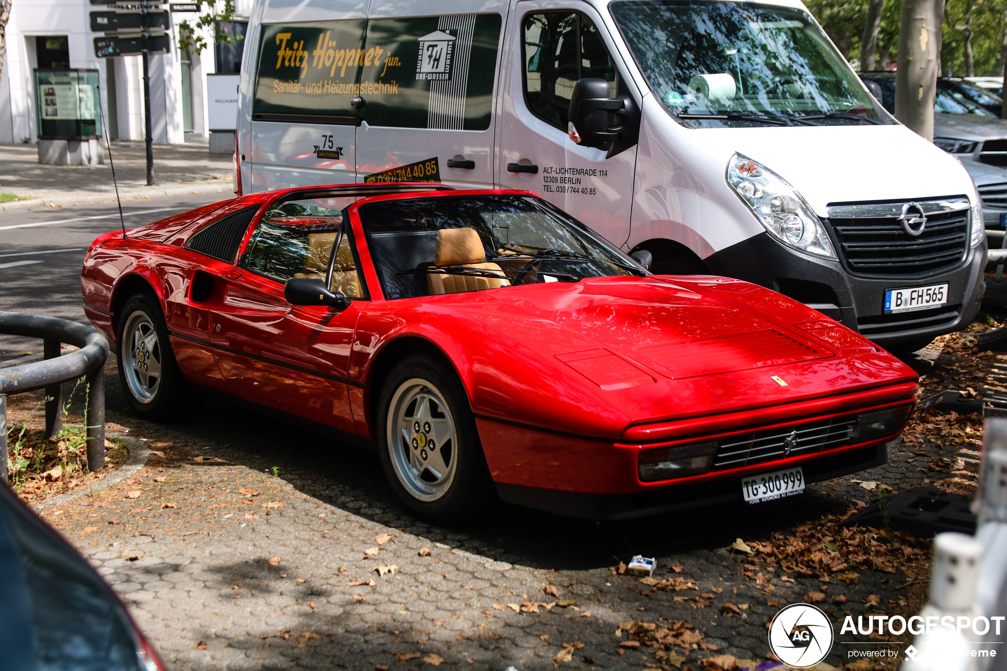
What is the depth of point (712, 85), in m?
6.723
